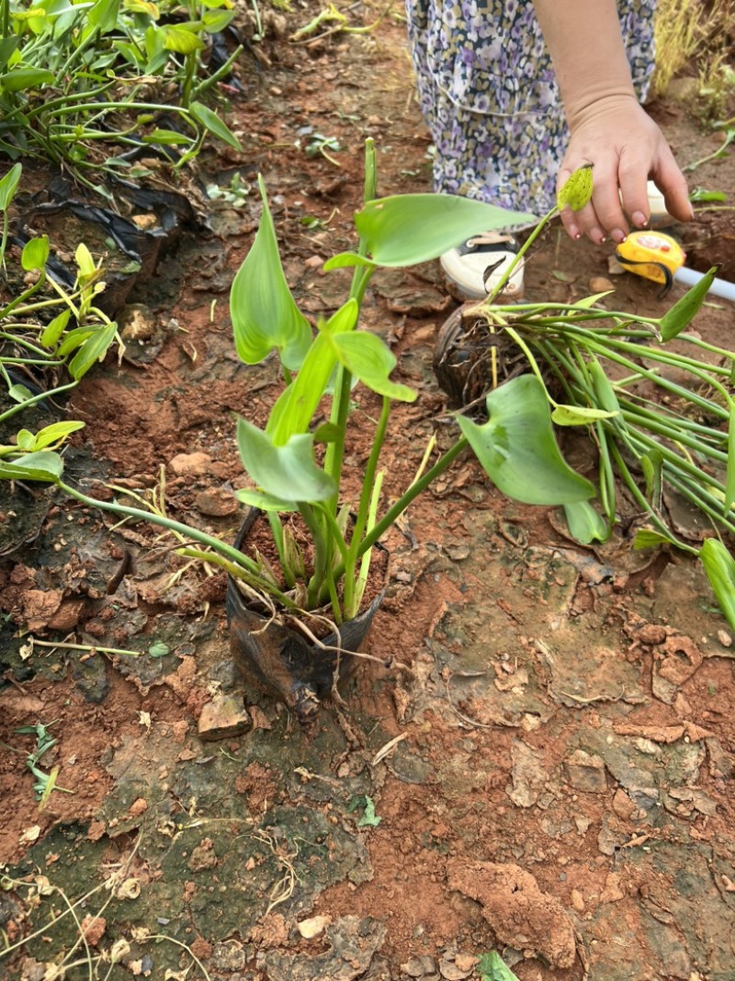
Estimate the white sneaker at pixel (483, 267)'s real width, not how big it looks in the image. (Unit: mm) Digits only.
91
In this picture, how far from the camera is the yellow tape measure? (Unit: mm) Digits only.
1134
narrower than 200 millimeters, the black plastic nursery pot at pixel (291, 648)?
yes
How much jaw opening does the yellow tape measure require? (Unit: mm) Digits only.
56
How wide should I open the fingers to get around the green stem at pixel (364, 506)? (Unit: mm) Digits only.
7
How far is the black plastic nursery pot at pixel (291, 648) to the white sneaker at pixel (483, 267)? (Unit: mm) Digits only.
558
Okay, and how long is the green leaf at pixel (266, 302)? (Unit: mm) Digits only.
125
